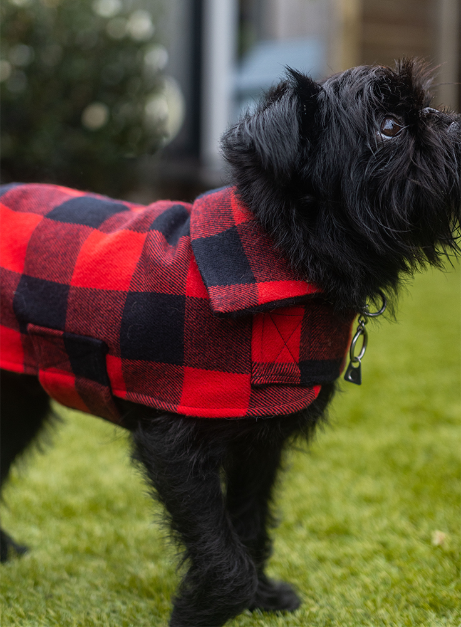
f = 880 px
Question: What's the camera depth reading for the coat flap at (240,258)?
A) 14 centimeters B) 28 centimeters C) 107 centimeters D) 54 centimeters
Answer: D) 54 centimeters

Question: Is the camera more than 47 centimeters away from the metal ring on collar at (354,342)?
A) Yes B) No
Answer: A) Yes

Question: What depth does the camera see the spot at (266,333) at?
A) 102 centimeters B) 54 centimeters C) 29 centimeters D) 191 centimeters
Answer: B) 54 centimeters

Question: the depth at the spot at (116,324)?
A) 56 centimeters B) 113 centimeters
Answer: A) 56 centimeters

